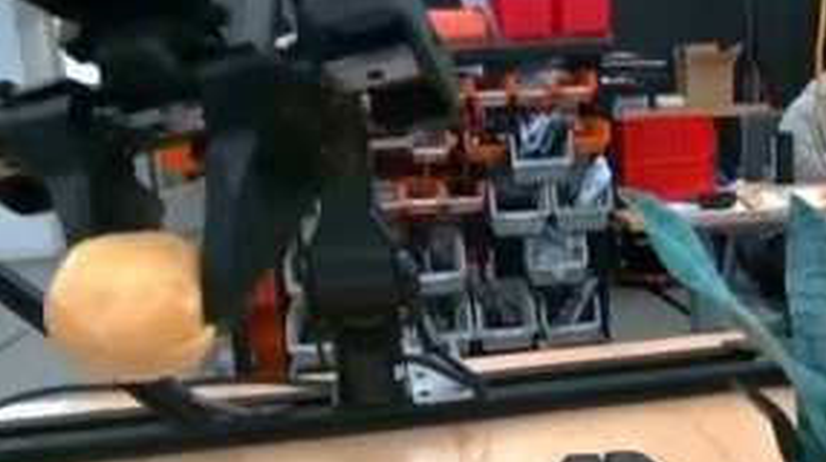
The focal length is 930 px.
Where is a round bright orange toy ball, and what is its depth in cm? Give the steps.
Location: (122, 301)
Edge pixels: (48, 317), (200, 298)
Size in pixels = √((200 - 48)² + (317 - 298)²) = 153 px
True size ≈ 4.2 cm
Distance = focal length · true size / size in pixels = 930 · 4.2 / 153 = 25.5 cm
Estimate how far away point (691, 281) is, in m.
0.318
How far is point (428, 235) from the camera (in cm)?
229.6
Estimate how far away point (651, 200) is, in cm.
32.2
